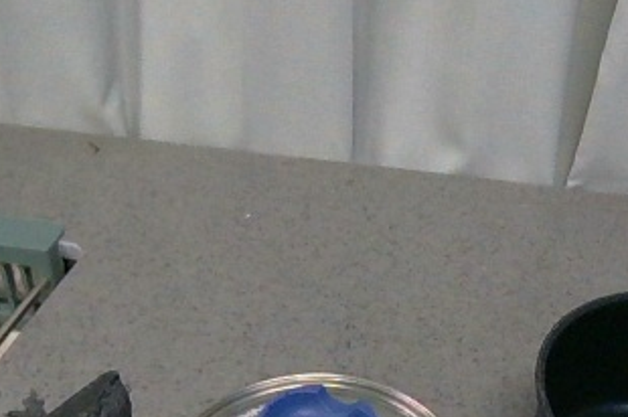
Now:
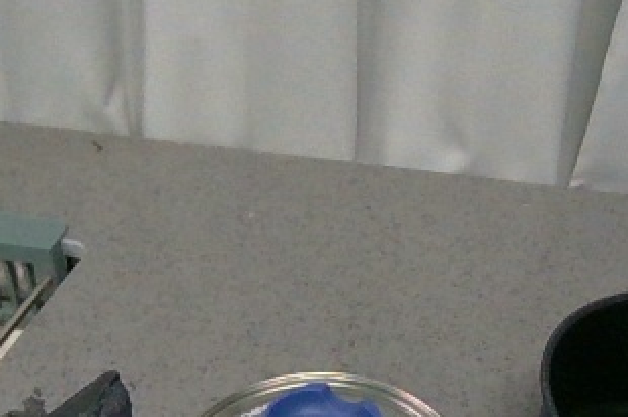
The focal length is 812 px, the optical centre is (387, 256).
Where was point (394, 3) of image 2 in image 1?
[390, 3]
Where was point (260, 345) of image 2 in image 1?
[256, 346]
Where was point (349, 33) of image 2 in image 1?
[345, 34]
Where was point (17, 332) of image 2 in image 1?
[13, 334]
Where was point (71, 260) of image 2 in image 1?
[68, 261]
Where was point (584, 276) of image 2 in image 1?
[581, 276]
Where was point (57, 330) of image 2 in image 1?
[54, 332]
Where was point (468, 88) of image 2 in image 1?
[465, 88]
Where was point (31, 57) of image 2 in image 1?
[27, 59]
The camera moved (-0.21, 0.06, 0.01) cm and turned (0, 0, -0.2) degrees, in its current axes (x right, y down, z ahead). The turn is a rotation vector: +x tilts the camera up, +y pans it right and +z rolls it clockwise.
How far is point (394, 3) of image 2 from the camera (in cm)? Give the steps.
Match in image 1: (390, 3)
Lens distortion: small
Without the rotation = (390, 3) rotated by (0, 0, 0.2) degrees = (391, 3)
Parallax in x = 391 - 394 = -3 px, too small to triangulate
Estimated depth: about 66.3 cm
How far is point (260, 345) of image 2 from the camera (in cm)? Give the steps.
Match in image 1: (256, 346)
Lens distortion: small
Without the rotation = (256, 346) rotated by (0, 0, 0.2) degrees = (256, 346)
Parallax in x = 256 - 260 = -4 px, too small to triangulate
Estimated depth: about 52.3 cm
